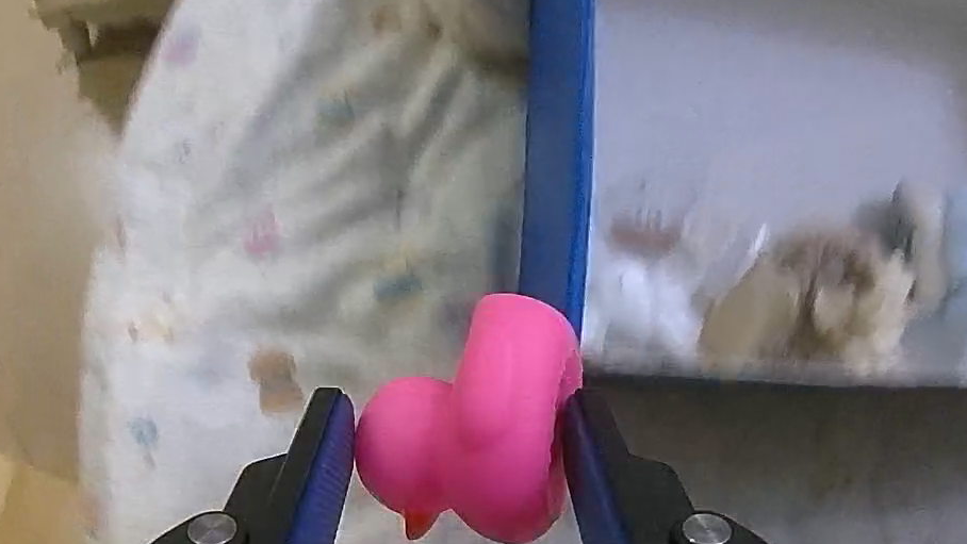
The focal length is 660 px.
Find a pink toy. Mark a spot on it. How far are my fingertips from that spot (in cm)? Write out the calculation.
Where the fingertips would meet: at (456, 403), depth ≈ 13.1 cm
Pink toy: at (473, 442), depth ≈ 10.4 cm
Ahead = object depth − fingertip depth = 10.4 − 13.1 = -2.7 cm
Right of the fingertips ≈ 0.3 cm
Down from the fingertips ≈ 0.0 cm
Straight-line distance = √(ahead² + right² + down²) = √((-2.7)² + 0.3² + 0.0²) = 2.7 cm
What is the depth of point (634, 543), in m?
0.08
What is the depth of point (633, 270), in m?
0.25
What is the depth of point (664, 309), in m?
0.25
